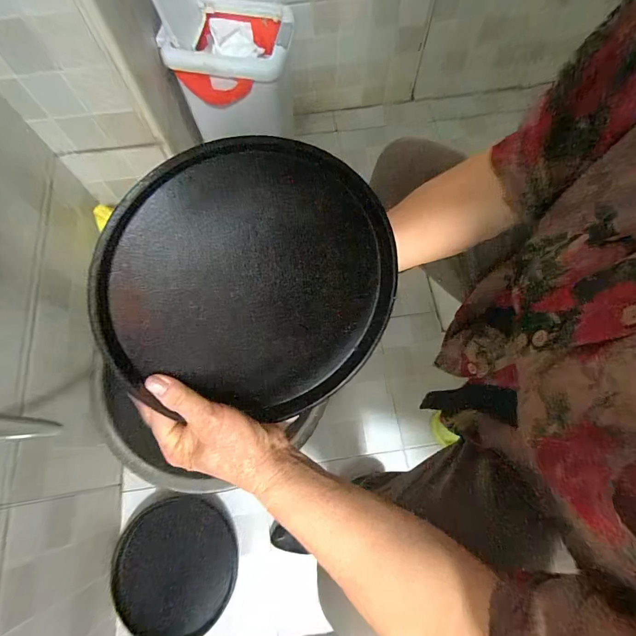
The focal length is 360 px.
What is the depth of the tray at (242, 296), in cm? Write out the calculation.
Endpoints: (88, 278), (397, 278)
Real size ≈ 25.8 cm
Size in the image = 397 − 88 = 309 px
Depth = focal length × real size ÷ size in the image = 360 × 25.8 ÷ 309 = 30.1 cm
